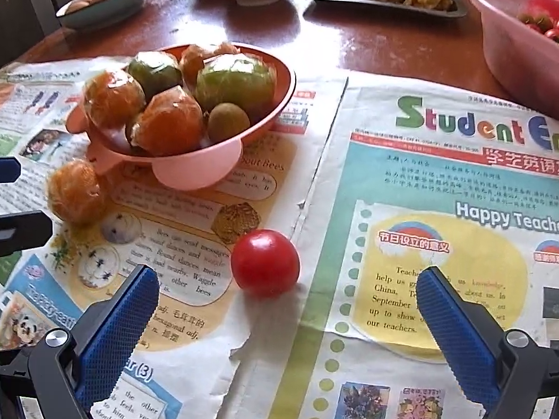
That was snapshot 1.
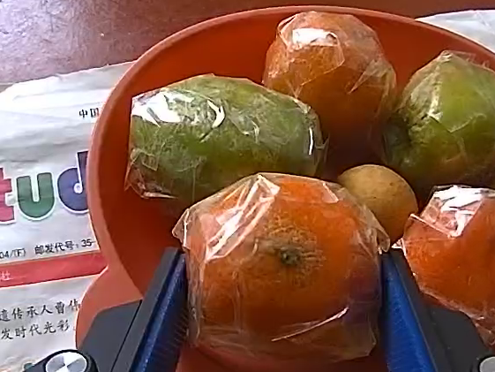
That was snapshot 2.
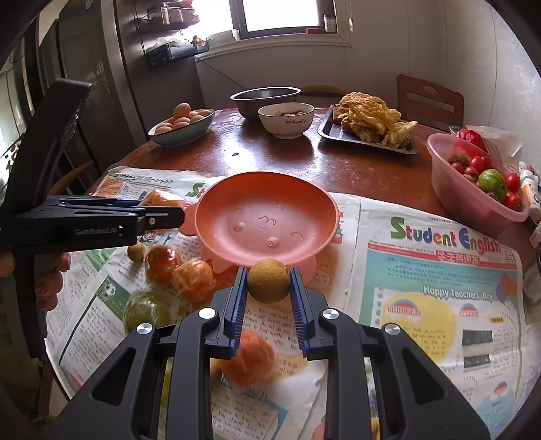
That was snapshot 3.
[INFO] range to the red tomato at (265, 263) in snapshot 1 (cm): 12.1
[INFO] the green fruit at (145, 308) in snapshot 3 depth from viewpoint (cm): 13.4
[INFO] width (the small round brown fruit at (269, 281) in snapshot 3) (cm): 2.3
